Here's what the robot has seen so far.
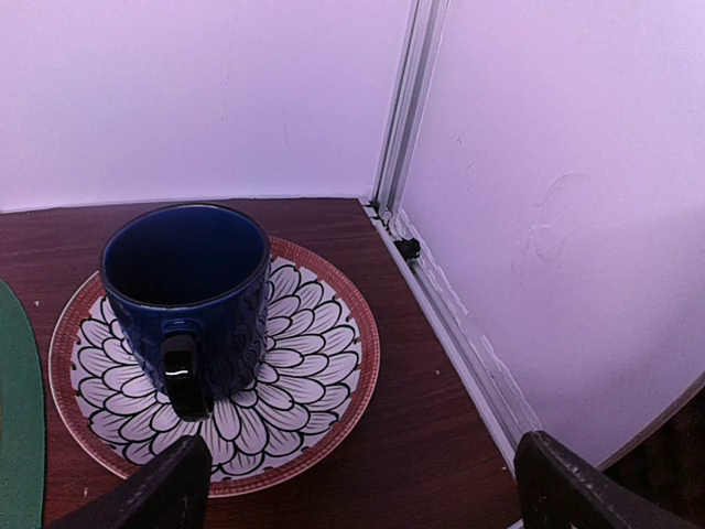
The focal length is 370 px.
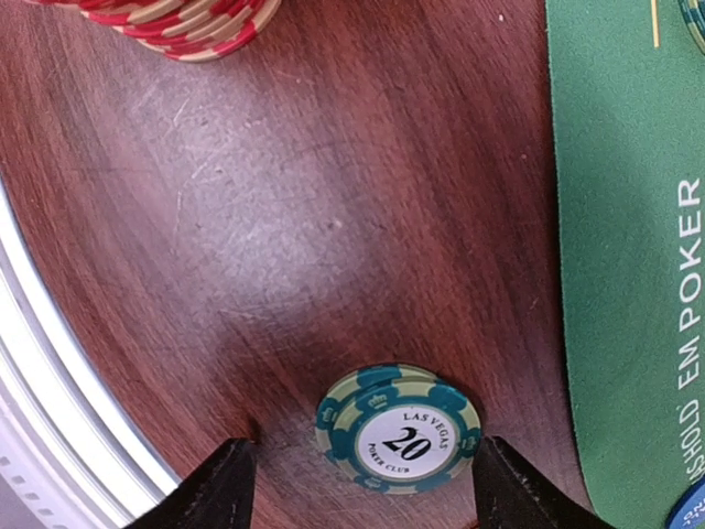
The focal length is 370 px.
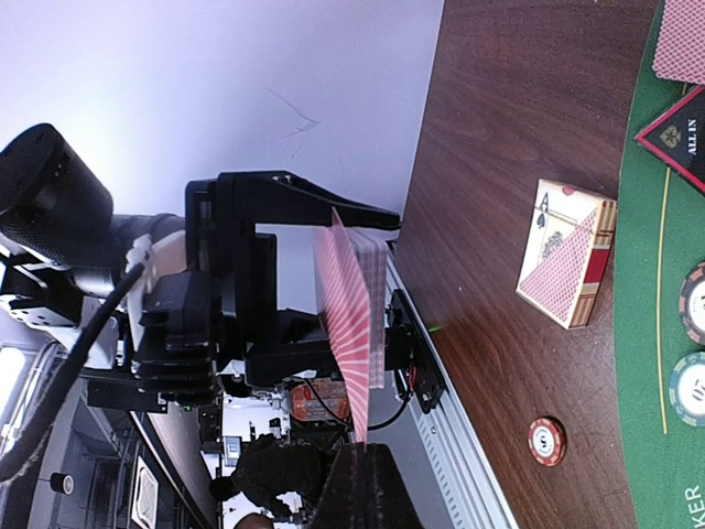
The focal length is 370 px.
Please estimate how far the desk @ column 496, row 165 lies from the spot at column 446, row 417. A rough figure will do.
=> 300 mm
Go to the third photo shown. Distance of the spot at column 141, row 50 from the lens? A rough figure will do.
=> 410 mm
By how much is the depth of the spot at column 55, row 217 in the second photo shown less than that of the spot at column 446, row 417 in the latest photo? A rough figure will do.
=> 344 mm
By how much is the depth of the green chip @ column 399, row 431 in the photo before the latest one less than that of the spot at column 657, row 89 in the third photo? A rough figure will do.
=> 64 mm
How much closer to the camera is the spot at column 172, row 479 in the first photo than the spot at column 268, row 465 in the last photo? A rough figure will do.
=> 2403 mm
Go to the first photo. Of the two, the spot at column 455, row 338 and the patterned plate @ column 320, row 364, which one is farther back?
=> the spot at column 455, row 338
